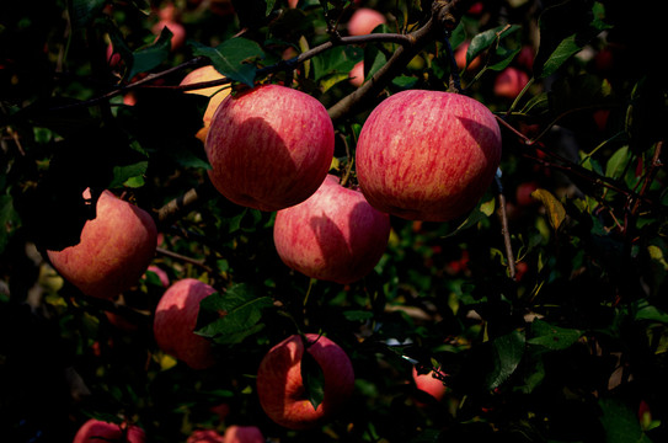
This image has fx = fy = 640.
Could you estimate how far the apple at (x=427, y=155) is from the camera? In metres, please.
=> 0.353 metres
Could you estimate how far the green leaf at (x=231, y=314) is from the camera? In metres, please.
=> 0.469 metres
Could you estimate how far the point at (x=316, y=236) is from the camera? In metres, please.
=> 0.450 metres
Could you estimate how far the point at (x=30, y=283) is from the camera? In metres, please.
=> 0.625 metres
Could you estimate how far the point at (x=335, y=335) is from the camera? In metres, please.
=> 0.546 metres
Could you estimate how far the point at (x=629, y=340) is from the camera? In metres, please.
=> 0.391 metres
